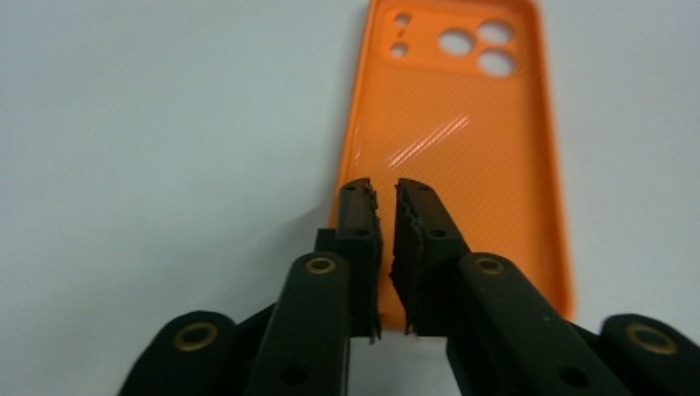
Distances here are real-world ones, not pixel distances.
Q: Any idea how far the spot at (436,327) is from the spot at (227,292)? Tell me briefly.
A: Around 6.8 centimetres, point to point.
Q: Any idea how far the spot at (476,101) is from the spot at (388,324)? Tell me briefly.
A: Around 9.5 centimetres, point to point.
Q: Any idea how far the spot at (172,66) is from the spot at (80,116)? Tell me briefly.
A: Around 4.0 centimetres, point to point.
